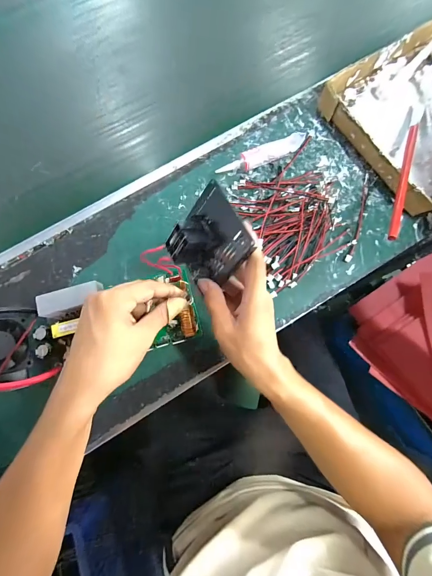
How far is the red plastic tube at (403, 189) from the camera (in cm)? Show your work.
Edge pixels: (414, 125), (392, 240)
True size ≈ 15.1 cm
Size in pixels = √((414 - 392)² + (240 - 125)²) = 117 px
Focal length ≈ 280 px
Depth = focal length × true size / size in pixels = 280 × 15.1 / 117 = 36.1 cm
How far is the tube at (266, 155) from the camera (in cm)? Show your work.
Edge pixels: (215, 172), (306, 139)
True size ≈ 13.8 cm
Size in pixels = √((306 - 215)² + (172 - 139)²) = 97 px
Depth = focal length × true size / size in pixels = 280 × 13.8 / 97 = 39.8 cm
